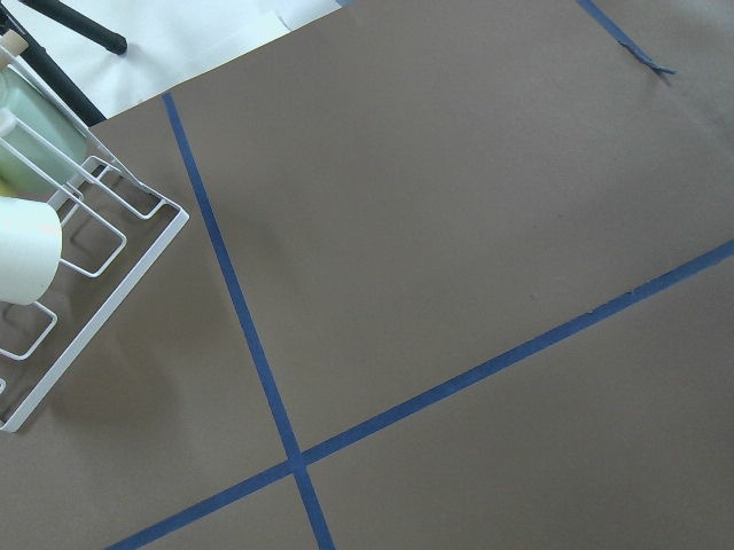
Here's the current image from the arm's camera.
* **range to the point at x=556, y=337:** 0.38 meters
* **distance from camera to the point at x=562, y=133:** 0.45 meters
* **distance from the point at x=556, y=337 to the point at x=453, y=478:** 0.12 meters
* **proximity winner the point at x=679, y=230 vs the point at x=442, y=122:** The point at x=679, y=230
* **farther one between the point at x=430, y=280 and the point at x=453, y=478:** The point at x=430, y=280
* **distance from the point at x=442, y=122 to the point at x=615, y=445:** 0.29 meters
* **lens-to-point at x=615, y=445 distance:** 0.35 meters
* **real distance the point at x=562, y=133 to the point at x=679, y=230:** 0.12 meters
